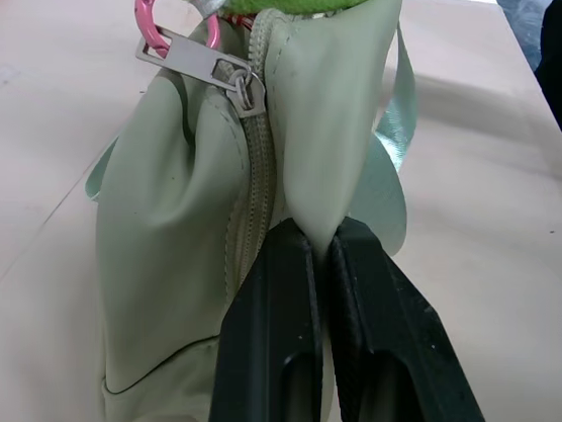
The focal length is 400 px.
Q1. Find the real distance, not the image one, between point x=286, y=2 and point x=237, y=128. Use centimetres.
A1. About 3.6 centimeters apart.

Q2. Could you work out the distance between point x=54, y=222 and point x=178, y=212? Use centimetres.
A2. 19.7 centimeters

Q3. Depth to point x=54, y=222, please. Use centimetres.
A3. I'd estimate 25.2 centimeters.

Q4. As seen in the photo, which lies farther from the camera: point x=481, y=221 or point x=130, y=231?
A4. The farther one is point x=481, y=221.

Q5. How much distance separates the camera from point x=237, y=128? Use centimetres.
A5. It's about 9.8 centimeters away.

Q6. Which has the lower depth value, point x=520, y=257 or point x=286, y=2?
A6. Point x=286, y=2, by the look of it.

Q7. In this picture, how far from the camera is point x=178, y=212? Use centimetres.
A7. Around 9.6 centimeters.

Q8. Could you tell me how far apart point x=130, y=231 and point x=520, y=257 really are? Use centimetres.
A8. Roughly 26.8 centimeters.

